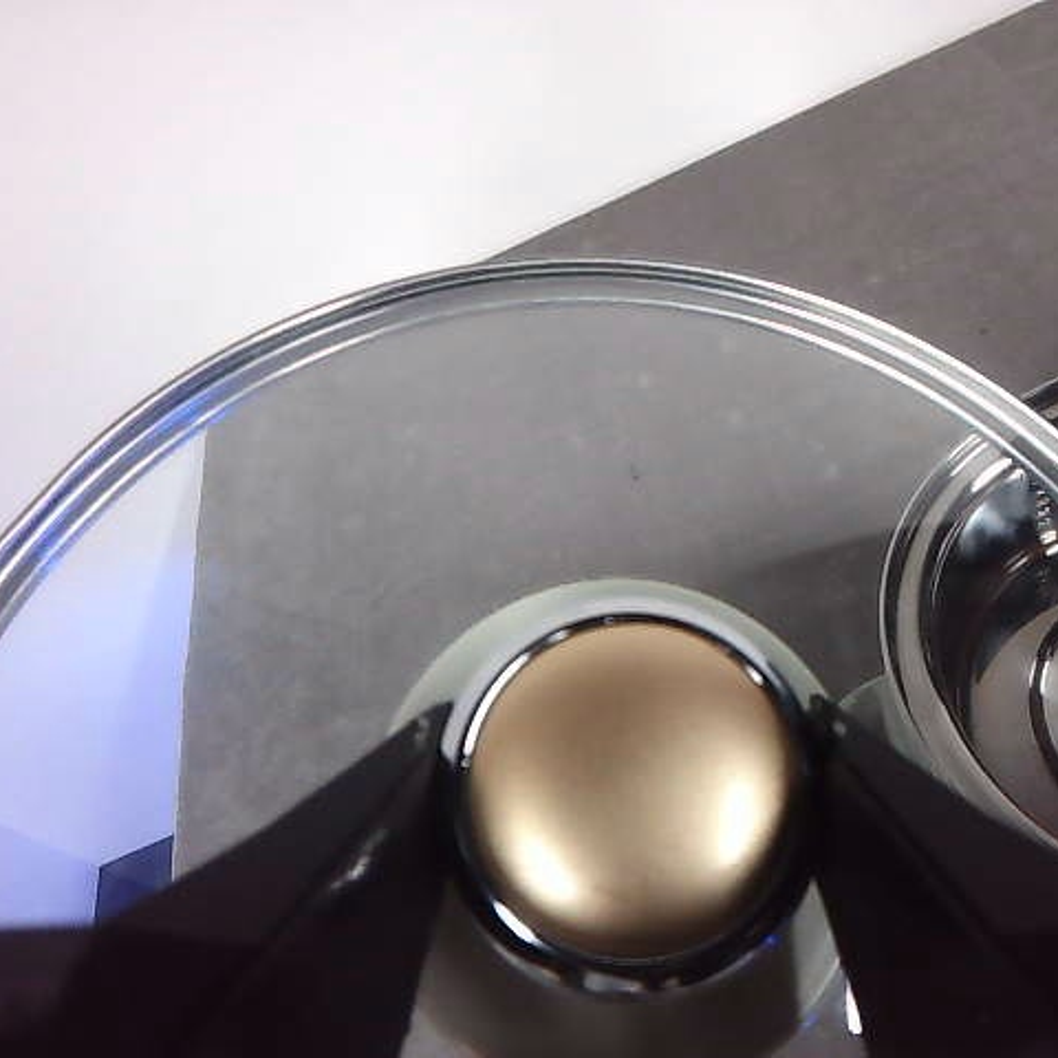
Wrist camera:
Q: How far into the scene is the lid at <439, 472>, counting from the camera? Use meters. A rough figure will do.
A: Its depth is about 0.74 m.
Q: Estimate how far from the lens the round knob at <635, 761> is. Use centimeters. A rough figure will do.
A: About 11 cm.
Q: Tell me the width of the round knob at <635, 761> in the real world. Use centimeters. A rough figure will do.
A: About 4 cm, judging by the image.
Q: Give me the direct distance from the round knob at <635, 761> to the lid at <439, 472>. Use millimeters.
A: My estimate is 647 mm.
